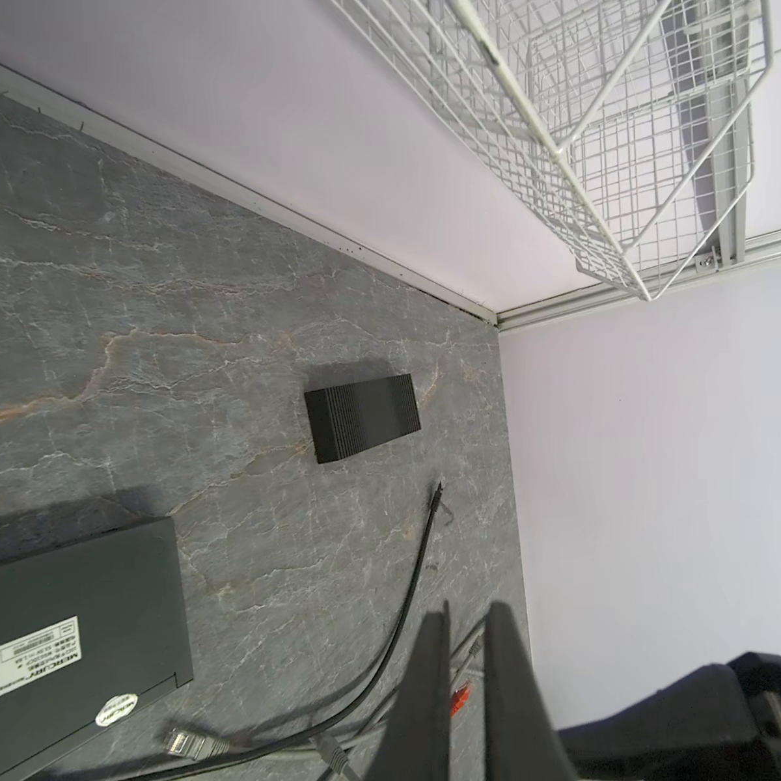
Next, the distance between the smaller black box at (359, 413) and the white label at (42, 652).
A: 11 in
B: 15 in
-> A
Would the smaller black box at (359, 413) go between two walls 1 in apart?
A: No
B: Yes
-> A
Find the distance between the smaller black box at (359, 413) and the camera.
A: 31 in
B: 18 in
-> B
